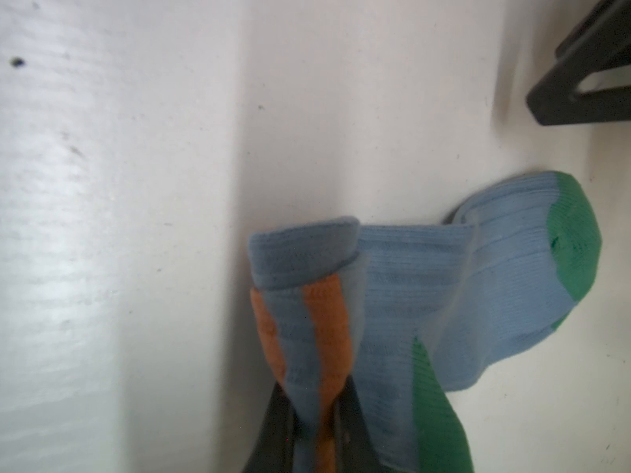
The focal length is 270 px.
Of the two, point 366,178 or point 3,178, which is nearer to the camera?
point 3,178

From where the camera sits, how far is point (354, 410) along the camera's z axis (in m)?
0.07

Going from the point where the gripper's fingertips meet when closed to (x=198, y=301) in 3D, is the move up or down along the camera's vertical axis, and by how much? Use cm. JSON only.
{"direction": "up", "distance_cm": 2.9}

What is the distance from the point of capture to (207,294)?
8.5cm

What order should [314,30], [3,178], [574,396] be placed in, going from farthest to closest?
[574,396]
[314,30]
[3,178]

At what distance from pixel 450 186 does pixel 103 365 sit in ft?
0.48

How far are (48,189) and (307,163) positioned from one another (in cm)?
7.1

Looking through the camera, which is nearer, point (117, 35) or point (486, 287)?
point (117, 35)

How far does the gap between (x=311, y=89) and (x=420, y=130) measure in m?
0.05

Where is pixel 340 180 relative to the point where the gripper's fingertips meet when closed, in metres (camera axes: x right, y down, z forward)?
(0.012, -0.068, 0.004)

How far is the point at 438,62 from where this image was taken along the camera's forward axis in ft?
0.37

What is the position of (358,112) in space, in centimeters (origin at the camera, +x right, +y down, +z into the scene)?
(1.6, -4.3, 9.8)

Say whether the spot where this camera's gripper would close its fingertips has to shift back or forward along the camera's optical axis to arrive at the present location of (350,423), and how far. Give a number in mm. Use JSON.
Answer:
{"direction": "back", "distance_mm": 28}

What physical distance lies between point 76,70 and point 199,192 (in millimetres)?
38

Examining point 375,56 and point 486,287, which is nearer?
point 375,56

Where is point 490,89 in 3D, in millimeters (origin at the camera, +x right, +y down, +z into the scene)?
(85, -67, 129)

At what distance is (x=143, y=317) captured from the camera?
0.08 meters

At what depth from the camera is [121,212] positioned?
7.1 cm

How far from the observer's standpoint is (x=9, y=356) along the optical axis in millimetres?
66

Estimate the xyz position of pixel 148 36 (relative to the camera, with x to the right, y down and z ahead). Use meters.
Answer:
(-0.044, -0.049, 0.067)

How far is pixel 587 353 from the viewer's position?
239mm

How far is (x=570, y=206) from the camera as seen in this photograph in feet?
0.50

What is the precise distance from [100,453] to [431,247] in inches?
5.11

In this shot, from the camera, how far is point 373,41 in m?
0.10

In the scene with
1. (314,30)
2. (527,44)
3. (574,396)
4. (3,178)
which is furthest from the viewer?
(574,396)

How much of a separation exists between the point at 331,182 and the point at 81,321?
85mm

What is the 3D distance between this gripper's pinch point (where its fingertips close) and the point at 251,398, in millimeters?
23
